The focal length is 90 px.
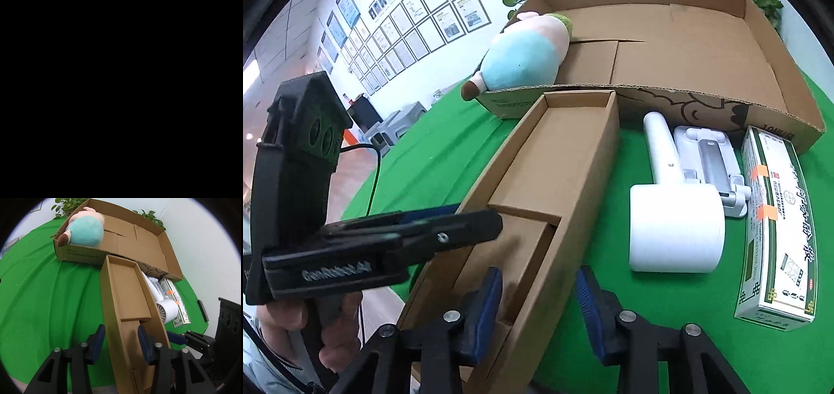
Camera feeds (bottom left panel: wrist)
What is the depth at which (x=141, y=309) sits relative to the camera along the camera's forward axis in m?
0.163

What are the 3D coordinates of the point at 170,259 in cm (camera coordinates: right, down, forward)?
(24.4, -21.1, 37.4)

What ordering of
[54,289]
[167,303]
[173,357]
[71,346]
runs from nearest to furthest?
[173,357] → [71,346] → [54,289] → [167,303]

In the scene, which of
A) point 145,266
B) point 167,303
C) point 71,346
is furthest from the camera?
point 145,266

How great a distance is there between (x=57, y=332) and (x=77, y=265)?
16.4cm

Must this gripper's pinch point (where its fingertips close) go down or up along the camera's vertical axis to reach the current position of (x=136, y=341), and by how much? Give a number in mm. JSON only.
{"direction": "down", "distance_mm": 28}

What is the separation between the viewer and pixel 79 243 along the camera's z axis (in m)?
0.141

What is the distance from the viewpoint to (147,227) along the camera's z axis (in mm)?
377

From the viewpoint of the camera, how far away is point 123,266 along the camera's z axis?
204mm

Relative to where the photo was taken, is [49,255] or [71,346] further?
[49,255]

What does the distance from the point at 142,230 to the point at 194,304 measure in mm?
511

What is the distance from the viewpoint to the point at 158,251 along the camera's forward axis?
15.08 inches

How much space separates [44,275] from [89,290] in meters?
0.122

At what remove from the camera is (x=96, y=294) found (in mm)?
192

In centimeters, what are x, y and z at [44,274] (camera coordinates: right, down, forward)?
(-18.2, -6.4, 15.4)

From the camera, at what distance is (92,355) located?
0.222 ft

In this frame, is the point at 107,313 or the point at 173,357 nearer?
the point at 173,357

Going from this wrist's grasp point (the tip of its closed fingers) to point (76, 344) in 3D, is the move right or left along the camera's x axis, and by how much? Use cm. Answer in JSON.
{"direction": "left", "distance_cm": 7.4}

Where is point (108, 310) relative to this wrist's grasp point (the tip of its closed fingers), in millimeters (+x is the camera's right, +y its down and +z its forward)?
(-21, -22, 17)

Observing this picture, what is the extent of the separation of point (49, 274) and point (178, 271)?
18.29 inches

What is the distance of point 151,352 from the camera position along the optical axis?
72 millimetres

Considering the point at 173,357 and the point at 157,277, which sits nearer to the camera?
the point at 173,357

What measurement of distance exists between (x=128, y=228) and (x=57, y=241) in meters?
0.357

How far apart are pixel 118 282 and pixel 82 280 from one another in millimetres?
83

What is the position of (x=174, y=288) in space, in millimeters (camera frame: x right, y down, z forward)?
(190, -50, 289)

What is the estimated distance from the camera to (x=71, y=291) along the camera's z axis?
0.551 ft

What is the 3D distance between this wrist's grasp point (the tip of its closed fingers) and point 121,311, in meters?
0.025
